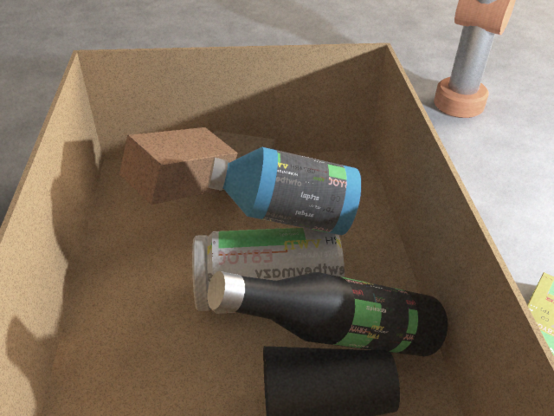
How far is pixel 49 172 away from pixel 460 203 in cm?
40.3

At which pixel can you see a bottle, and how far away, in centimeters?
[337, 310], 45.1 centimeters

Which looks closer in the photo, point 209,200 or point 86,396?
point 86,396

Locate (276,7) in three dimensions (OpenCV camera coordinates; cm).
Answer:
(-0.1, -44.2, 121.2)

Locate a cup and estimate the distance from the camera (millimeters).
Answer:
(329, 382), 460 millimeters

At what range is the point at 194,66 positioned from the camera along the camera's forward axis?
70.4 centimetres

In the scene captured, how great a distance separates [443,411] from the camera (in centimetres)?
51.4

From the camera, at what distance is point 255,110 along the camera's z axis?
0.756 meters

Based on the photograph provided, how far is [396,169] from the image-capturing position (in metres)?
0.691

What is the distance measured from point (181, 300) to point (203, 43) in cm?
63.3

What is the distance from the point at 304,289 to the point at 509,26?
95.9 cm

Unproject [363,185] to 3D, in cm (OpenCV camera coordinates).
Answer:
(12.0, -3.0, 75.6)

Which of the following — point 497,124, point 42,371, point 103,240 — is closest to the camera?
point 42,371

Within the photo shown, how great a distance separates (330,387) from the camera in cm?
45.9

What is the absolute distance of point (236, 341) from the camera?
1.860 ft

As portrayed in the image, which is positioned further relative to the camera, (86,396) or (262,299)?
(86,396)

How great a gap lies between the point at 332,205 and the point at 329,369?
0.150 metres

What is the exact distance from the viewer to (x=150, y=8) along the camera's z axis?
119.7cm

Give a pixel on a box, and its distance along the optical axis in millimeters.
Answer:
[172,163], 567 millimeters

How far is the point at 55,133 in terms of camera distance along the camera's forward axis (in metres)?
0.583
